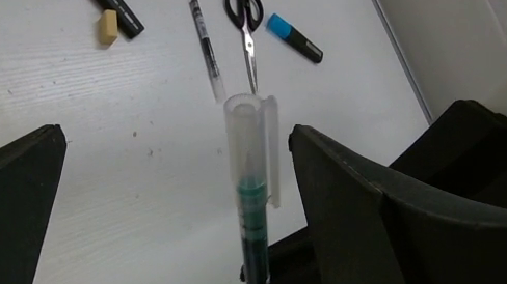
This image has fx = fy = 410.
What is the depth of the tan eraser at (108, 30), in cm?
44.4
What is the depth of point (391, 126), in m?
0.675
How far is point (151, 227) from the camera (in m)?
0.410
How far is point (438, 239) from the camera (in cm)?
6.1
